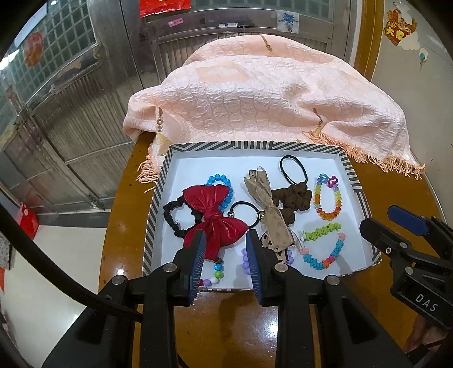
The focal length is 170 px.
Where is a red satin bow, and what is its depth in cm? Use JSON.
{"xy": [222, 230], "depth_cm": 22.2}
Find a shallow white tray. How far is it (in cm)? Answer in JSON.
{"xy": [189, 164], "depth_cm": 31.1}
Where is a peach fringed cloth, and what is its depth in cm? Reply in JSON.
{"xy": [255, 87], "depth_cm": 27.9}
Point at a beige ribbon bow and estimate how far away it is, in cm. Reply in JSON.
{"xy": [257, 183], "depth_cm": 24.2}
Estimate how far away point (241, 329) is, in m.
0.17
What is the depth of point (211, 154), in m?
0.31
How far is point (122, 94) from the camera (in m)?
0.52
